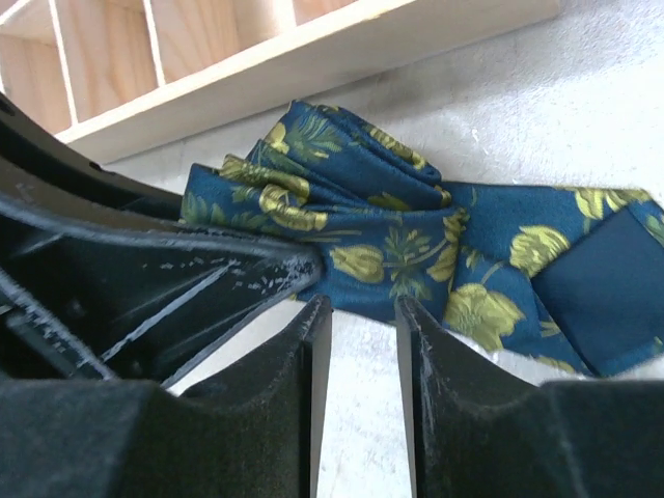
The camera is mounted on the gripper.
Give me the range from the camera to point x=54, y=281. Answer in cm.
I'd estimate 13.7 centimeters.
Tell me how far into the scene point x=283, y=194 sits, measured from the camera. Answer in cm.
Estimated at 15.5 centimeters.
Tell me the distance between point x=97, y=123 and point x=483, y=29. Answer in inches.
About 7.4 inches, straight-line.
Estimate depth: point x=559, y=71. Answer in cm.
Somewhere near 15.7 centimeters.
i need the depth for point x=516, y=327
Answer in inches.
Roughly 6.4 inches from the viewpoint.
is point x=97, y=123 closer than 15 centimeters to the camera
no
